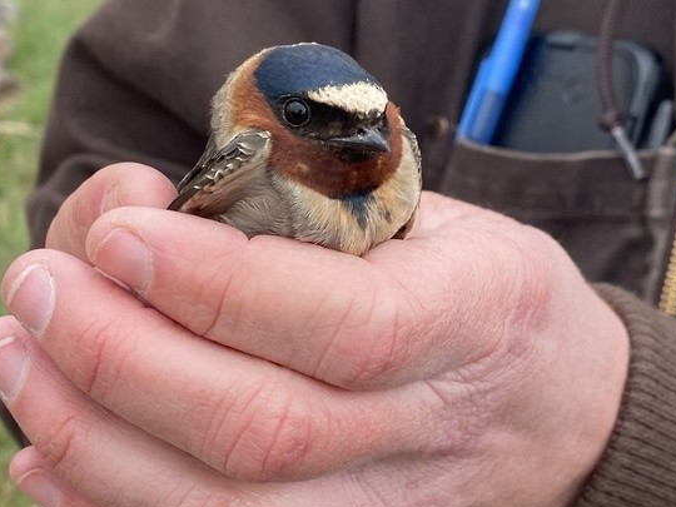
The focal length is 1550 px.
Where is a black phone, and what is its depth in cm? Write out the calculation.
Pixel: (575, 97)
Edges: (505, 107), (670, 88)
Apparent size = √((670 − 505)² + (107 − 88)²) = 166 px
True size ≈ 5.8 cm
Distance from the camera = focal length × true size / apparent size = 1550 × 5.8 / 166 = 54.2 cm
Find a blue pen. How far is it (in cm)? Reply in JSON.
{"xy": [501, 63], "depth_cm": 53.7}
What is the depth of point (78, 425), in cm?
41.5
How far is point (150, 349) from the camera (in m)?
0.392
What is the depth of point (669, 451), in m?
0.434
